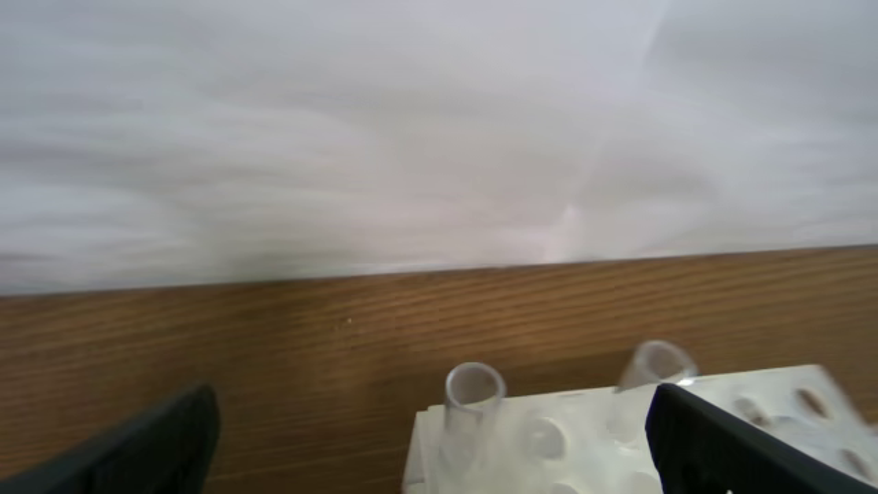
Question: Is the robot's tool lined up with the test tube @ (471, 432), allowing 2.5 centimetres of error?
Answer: Nope.

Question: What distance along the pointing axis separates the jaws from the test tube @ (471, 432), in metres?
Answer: 0.044 metres more.

